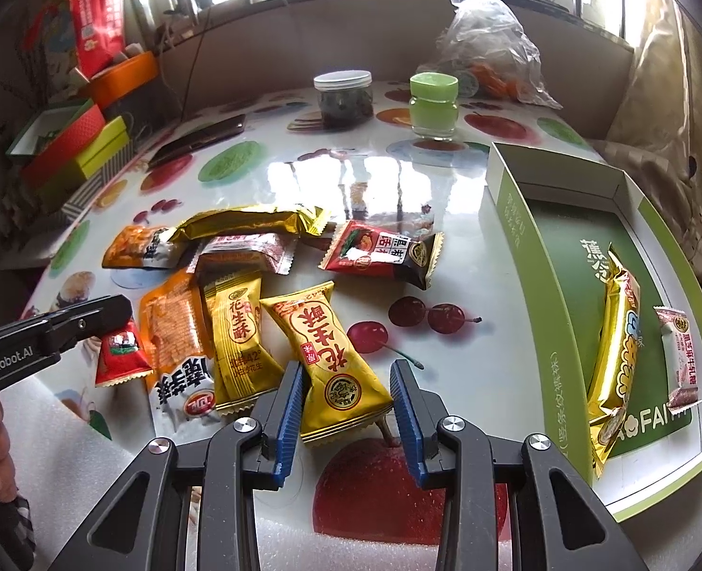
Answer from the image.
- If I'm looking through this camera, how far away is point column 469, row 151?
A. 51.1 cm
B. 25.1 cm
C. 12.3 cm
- B. 25.1 cm
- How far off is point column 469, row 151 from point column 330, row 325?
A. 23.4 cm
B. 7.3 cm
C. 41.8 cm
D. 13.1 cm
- A. 23.4 cm
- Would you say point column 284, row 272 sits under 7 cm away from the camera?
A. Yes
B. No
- B. No
